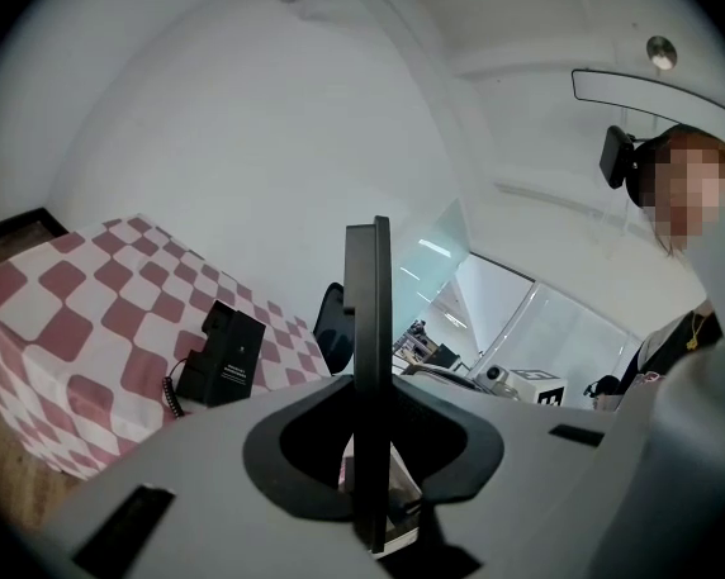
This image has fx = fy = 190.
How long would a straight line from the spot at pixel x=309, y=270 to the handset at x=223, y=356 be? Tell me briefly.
1.11 m
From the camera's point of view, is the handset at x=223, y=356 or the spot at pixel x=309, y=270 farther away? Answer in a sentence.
The spot at pixel x=309, y=270 is the farther one.
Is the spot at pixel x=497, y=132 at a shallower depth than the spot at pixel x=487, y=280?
yes
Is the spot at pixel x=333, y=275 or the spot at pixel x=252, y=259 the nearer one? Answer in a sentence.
That's the spot at pixel x=252, y=259.
